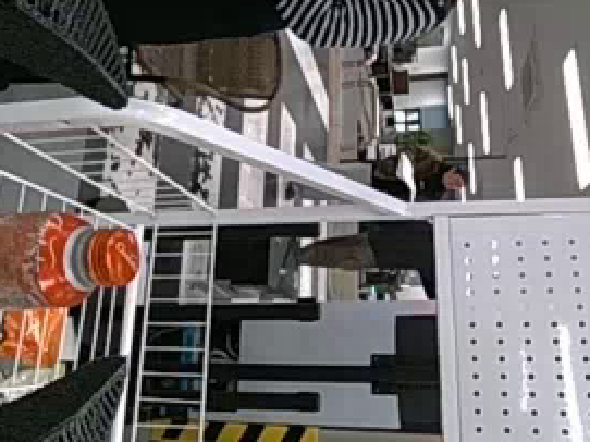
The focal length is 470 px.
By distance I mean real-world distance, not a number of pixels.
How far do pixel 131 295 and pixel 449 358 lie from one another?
352 millimetres

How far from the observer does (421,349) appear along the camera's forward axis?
1.330 m

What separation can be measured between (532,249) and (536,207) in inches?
1.70

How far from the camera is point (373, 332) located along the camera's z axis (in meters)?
1.995

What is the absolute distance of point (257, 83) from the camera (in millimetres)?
1886

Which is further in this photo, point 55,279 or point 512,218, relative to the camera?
point 512,218

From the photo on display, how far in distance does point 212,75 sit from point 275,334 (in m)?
1.129

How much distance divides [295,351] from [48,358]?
1.583 meters

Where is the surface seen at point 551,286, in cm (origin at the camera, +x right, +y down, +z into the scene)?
(24.7, 6.3, 43.8)

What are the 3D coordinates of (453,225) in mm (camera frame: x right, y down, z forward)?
(163, 5, 476)

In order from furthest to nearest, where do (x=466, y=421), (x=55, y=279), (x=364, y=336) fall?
(x=364, y=336), (x=466, y=421), (x=55, y=279)

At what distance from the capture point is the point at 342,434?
1.990 m

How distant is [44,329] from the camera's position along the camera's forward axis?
556 millimetres

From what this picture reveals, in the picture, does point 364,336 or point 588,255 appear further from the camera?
point 364,336

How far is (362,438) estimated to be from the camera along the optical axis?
196.5 centimetres

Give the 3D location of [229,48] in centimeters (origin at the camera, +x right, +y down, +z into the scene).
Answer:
(-25.9, -68.7, 191.2)

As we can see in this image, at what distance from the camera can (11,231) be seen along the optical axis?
12.03 inches

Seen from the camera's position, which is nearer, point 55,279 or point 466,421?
point 55,279

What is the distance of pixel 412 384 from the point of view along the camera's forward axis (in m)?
1.275

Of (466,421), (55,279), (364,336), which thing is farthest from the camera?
(364,336)

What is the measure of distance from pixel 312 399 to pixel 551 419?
4.052 feet

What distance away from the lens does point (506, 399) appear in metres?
0.422

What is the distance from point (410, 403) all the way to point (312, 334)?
2.599 ft
